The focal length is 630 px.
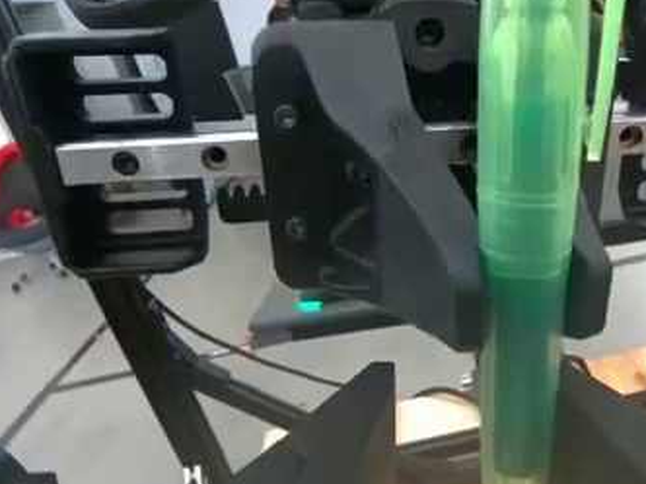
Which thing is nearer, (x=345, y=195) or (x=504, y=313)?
(x=504, y=313)

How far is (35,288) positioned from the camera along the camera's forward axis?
18.079 feet

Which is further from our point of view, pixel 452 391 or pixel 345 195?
pixel 452 391

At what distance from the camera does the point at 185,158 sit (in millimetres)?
158

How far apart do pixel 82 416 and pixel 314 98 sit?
3.39 metres

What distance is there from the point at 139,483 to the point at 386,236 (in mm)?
2672

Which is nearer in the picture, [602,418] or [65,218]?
[602,418]

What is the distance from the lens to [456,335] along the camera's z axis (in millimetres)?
86

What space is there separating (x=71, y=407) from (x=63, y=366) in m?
0.57

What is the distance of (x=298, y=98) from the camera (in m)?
0.14

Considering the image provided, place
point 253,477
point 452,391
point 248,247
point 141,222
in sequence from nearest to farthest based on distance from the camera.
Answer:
point 253,477 < point 141,222 < point 452,391 < point 248,247

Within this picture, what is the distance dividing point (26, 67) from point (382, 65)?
79 mm

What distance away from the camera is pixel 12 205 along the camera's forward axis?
5.99m

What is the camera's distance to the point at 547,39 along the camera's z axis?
0.242 feet

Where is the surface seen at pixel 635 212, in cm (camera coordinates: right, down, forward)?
(8.8, -0.9, 16.8)

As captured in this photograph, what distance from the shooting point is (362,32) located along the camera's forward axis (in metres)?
0.13

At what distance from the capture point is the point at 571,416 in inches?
3.28

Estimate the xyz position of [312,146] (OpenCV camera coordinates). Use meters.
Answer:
(-0.002, -0.020, 0.139)

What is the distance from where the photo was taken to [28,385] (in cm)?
371.8

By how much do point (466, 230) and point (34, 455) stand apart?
3318 millimetres

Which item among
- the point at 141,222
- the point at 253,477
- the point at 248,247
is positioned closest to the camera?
the point at 253,477

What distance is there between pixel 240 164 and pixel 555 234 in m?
0.10

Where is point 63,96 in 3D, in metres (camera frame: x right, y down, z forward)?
(-0.059, -0.033, 0.157)
